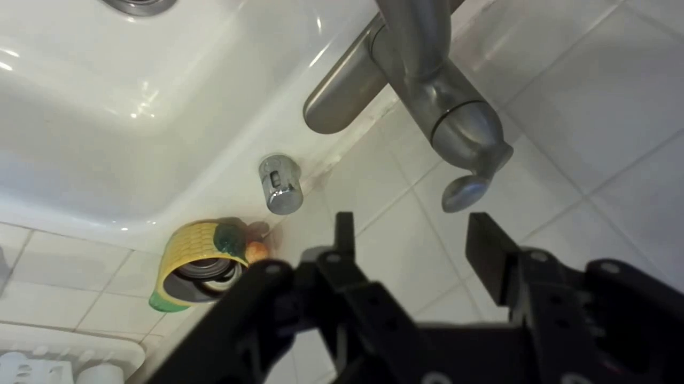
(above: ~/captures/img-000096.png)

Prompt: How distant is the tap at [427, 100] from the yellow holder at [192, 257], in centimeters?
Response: 33.3 centimeters.

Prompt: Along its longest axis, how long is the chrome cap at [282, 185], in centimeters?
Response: 7.6 centimeters.

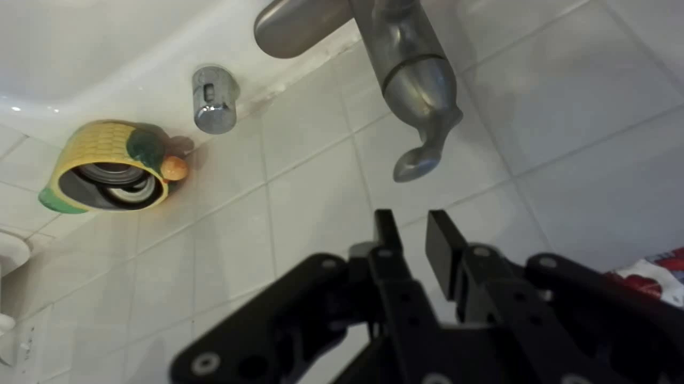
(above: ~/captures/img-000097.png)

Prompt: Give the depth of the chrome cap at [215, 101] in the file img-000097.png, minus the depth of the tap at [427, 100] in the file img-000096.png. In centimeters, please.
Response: 10.4 centimeters.

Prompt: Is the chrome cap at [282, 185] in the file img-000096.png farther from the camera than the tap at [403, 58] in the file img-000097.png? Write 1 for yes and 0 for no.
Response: 1

